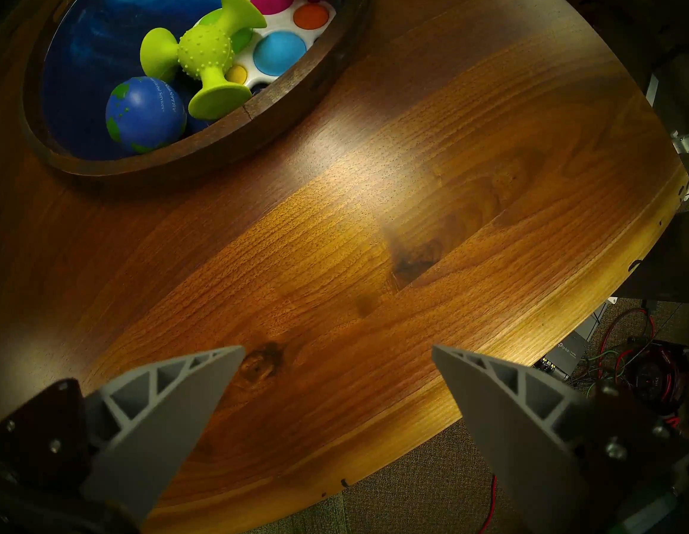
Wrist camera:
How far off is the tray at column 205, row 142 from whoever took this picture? Approximately 20.6 cm.
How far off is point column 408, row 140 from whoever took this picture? Approximately 25.6 cm.
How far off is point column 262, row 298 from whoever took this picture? Approximately 25.4 cm.
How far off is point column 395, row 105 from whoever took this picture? Approximately 25.6 cm.
